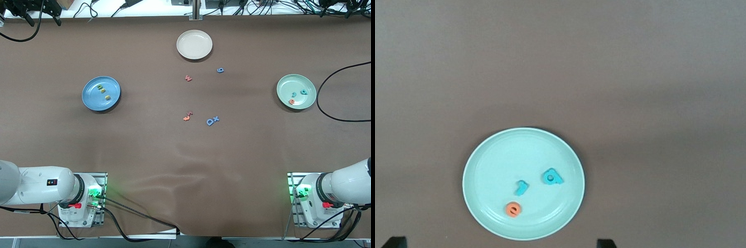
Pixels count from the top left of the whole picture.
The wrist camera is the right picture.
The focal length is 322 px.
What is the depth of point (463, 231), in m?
0.569
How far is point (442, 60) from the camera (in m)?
0.495
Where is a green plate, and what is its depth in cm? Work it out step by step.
Position in the image: (491, 177)
Endpoints: (462, 183), (585, 183)
Apparent size = 585 - 462 = 123 px
Physical size ≈ 19.9 cm
Distance from the camera = focal length × physical size / apparent size = 322 × 19.9 / 123 = 52.1 cm
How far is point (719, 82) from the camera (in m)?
0.504
